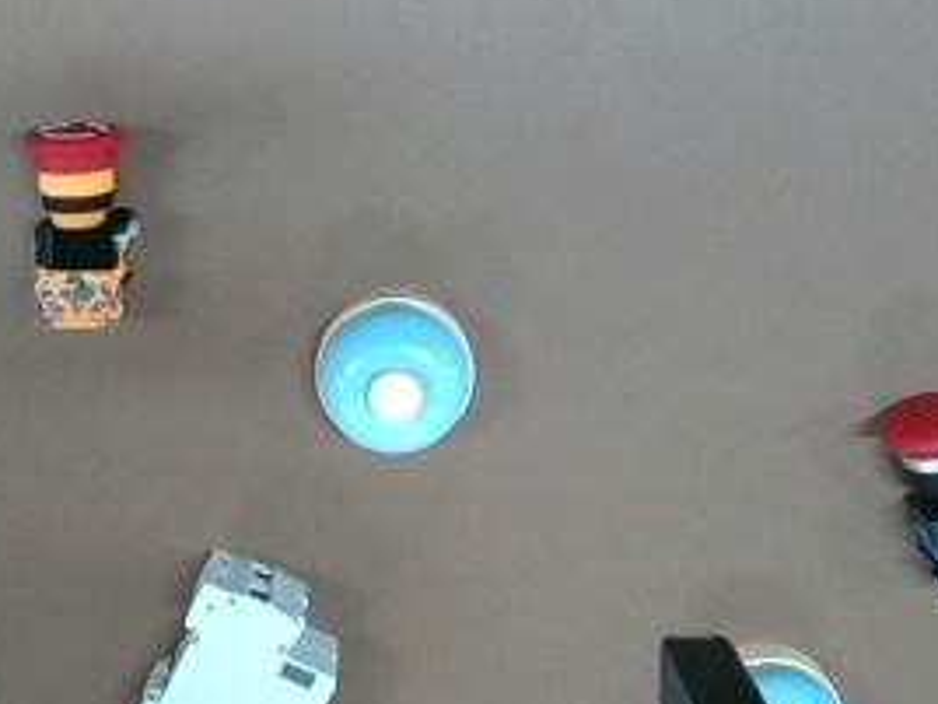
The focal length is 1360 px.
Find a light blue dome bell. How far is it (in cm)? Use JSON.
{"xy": [393, 369], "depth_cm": 52.1}
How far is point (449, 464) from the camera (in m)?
0.563
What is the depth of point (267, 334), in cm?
55.6
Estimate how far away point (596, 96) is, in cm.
53.9
